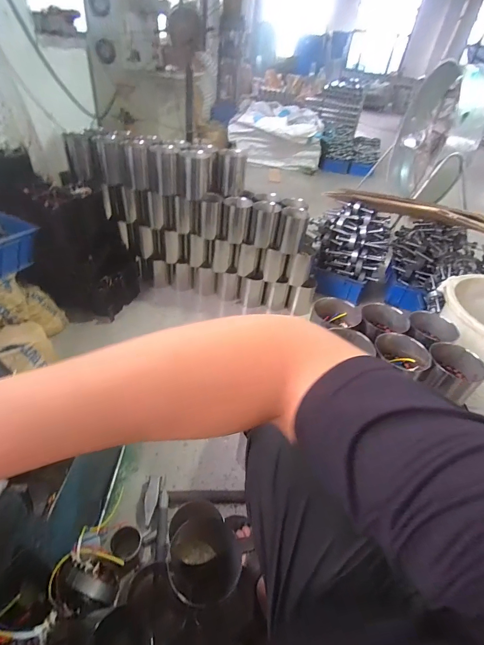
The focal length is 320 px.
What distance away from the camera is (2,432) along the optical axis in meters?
0.211

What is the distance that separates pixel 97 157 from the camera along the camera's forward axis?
1.309 metres

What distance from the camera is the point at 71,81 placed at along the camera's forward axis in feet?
6.298

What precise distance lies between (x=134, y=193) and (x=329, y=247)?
0.940m

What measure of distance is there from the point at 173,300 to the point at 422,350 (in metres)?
1.082

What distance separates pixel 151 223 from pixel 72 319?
0.529m

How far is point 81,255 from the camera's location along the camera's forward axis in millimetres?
1269

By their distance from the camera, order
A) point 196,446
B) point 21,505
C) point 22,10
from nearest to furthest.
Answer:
point 21,505 < point 196,446 < point 22,10

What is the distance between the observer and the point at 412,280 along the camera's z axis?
1630 millimetres

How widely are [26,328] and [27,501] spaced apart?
691 millimetres

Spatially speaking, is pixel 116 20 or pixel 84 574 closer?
pixel 84 574

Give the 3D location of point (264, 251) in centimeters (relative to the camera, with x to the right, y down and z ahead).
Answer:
(9.7, -31.4, 142.2)

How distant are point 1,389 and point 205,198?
1235 millimetres

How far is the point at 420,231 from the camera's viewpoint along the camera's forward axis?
1.600 metres

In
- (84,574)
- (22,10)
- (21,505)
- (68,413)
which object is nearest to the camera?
(68,413)

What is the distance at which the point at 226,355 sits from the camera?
25.7cm

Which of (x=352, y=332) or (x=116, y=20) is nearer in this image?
(x=352, y=332)

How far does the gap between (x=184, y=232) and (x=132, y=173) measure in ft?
1.006

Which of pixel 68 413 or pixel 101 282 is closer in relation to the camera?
pixel 68 413

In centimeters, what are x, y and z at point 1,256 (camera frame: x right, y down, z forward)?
(-75.5, -20.8, 101.5)

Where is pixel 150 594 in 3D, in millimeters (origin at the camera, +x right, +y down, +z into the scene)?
(-193, 574, 680)

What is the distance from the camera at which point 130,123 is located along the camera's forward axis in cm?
203.1

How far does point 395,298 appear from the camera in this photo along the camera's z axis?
1.682 meters
